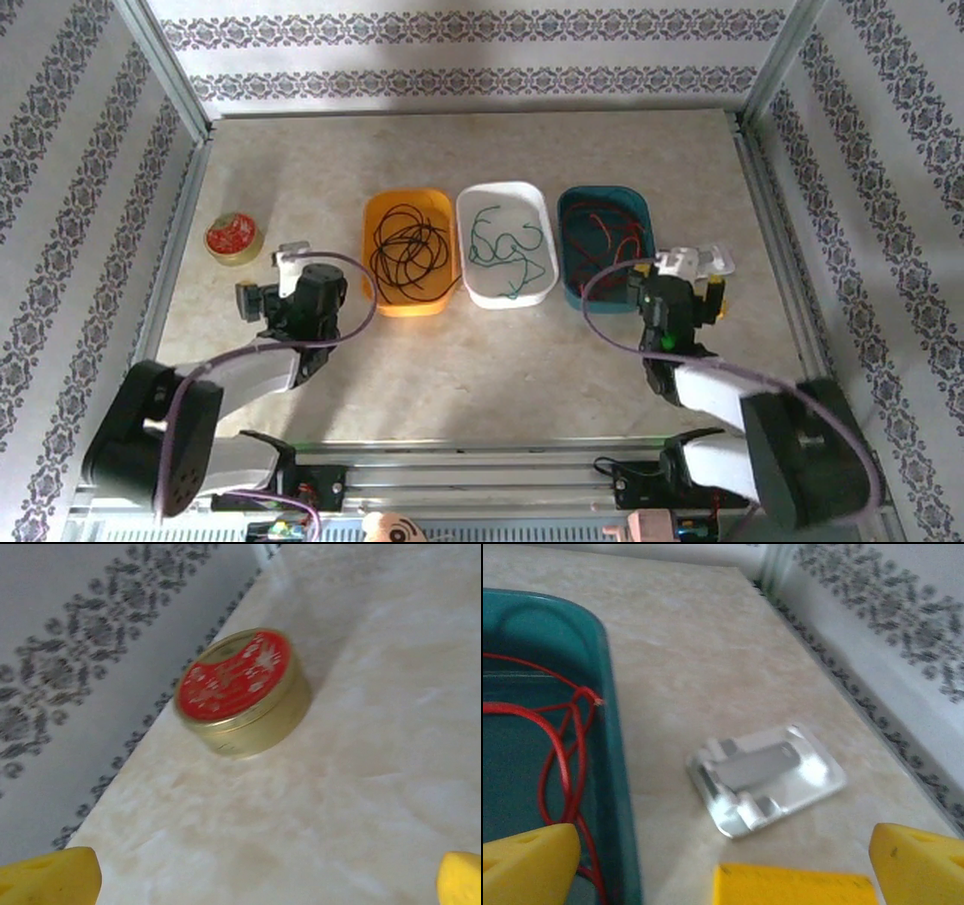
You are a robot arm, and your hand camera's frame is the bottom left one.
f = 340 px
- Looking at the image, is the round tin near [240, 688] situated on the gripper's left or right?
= left
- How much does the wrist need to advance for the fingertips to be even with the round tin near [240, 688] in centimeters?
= 15.4
